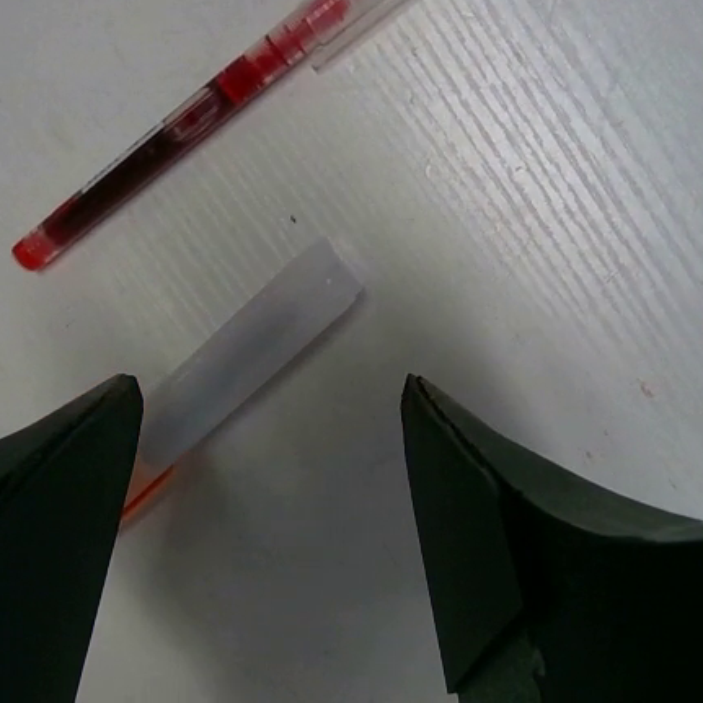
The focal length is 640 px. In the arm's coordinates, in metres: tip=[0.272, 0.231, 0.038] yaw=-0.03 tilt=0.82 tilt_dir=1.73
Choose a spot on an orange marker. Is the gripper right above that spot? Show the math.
Orange marker: pixel (240, 361)
Where the gripper would land: (293, 374)
Error right in the image ~ -0.014 m
Error up in the image ~ 0.003 m
Image right, in the arm's axes = (cos(yaw), sin(yaw)) = (cos(-0.03), sin(-0.03)) = (1.000, -0.030)
Image up, in the arm's axes = (-sin(yaw), cos(yaw)) = (0.030, 1.000)
Move = error right * image right + error up * image up = -0.014 * (1.000, -0.030) + 0.003 * (0.030, 1.000) = (-0.014, 0.003) m
Goal = tip + move = (0.272, 0.231) + (-0.014, 0.003) = (0.258, 0.234) m
Distance to move = sqrt((-0.014)**2 + 0.003**2) = 0.014 m
Lined up (within 0.02 m)? 0.014 < 0.02, so yes
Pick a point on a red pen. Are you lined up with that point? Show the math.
Red pen: pixel (216, 100)
Where the gripper would land: (293, 374)
Error right in the image ~ -0.019 m
Error up in the image ~ 0.071 m
Image right, in the arm's axes = (cos(yaw), sin(yaw)) = (cos(-0.03), sin(-0.03)) = (1.000, -0.030)
Image up, in the arm's axes = (-sin(yaw), cos(yaw)) = (0.030, 1.000)
Move = error right * image right + error up * image up = -0.019 * (1.000, -0.030) + 0.071 * (0.030, 1.000) = (-0.017, 0.072) m
Goal = tip + move = (0.272, 0.231) + (-0.017, 0.072) = (0.255, 0.303) m
Distance to move = sqrt((-0.017)**2 + 0.072**2) = 0.074 m
Lined up (within 0.02 m)? 0.074 >= 0.02, so no
